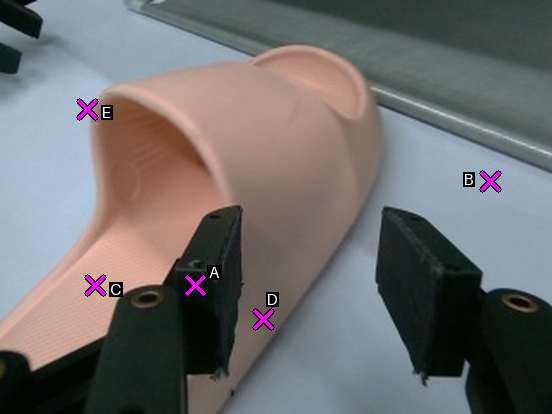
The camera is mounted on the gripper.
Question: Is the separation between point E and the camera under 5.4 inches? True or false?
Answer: False

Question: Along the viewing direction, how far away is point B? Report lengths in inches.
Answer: Roughly 7.3 inches

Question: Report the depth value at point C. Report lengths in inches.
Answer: Roughly 6.9 inches

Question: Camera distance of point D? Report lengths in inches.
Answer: Roughly 5.5 inches

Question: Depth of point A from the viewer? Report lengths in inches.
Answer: Roughly 2.7 inches

